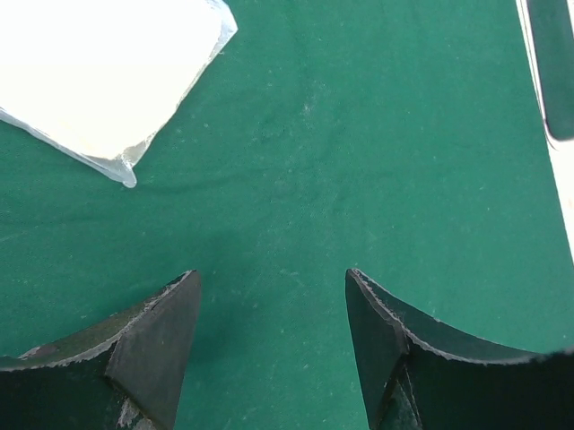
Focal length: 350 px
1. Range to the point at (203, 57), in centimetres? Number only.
18.8
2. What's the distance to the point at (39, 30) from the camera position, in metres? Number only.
0.155
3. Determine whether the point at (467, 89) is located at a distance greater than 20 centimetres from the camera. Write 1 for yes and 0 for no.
1
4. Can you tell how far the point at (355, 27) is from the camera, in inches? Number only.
10.5
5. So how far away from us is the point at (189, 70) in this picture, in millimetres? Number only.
184
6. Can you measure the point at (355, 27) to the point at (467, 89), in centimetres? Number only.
13.2
